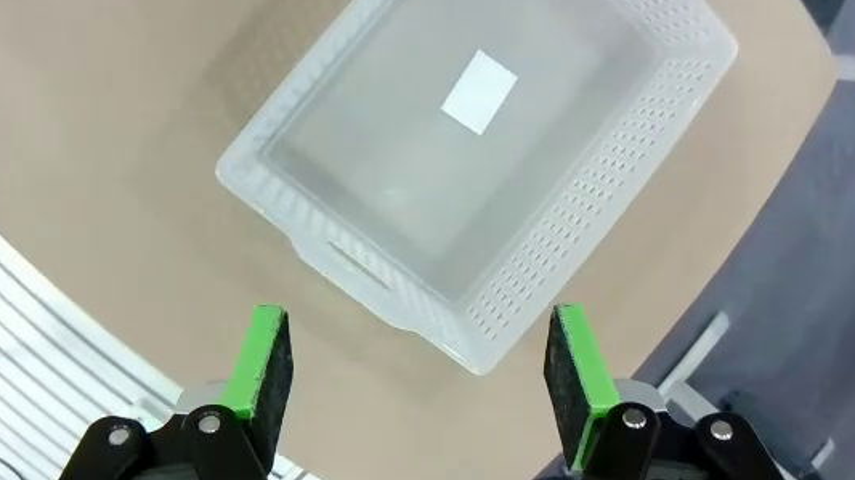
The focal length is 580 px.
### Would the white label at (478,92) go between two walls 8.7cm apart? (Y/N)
Y

